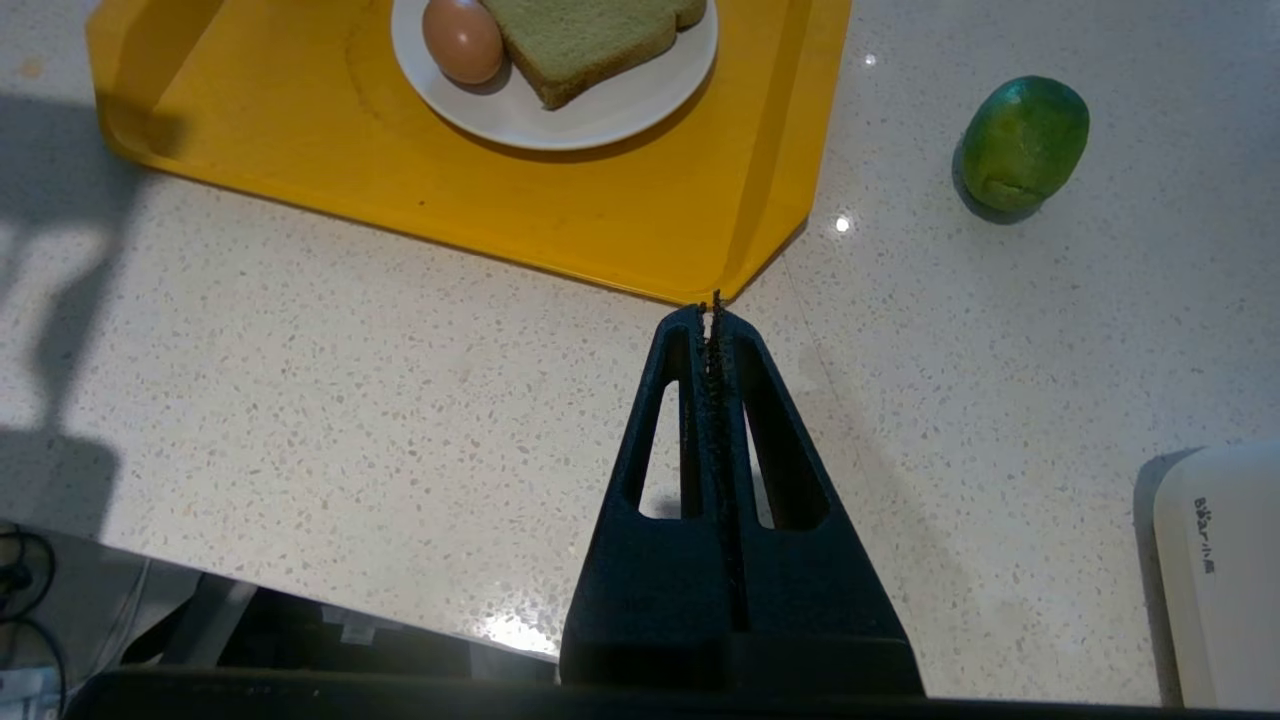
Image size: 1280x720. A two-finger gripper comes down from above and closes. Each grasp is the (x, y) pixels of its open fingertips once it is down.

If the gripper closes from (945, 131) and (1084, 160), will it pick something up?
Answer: Yes

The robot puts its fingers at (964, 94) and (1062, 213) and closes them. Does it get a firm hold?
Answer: Yes

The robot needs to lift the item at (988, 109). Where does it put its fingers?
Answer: [[964, 101], [1076, 195]]

